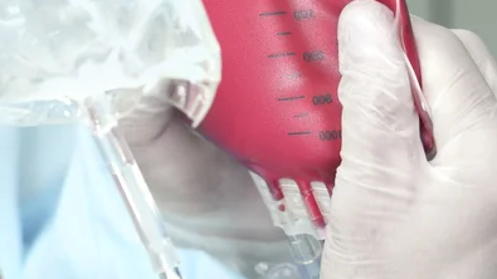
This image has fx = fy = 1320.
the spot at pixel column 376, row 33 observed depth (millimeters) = 517
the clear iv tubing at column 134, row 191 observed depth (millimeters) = 503
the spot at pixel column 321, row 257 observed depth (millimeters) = 546
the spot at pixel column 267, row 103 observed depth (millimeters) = 530
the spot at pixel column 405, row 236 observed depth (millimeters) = 530
